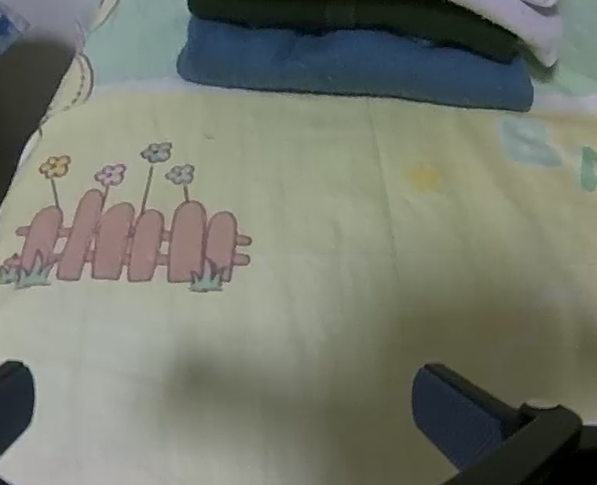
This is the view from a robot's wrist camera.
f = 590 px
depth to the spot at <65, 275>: 28 cm
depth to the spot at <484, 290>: 28 cm
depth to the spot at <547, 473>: 8 cm
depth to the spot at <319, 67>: 34 cm
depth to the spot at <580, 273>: 29 cm
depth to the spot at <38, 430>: 23 cm
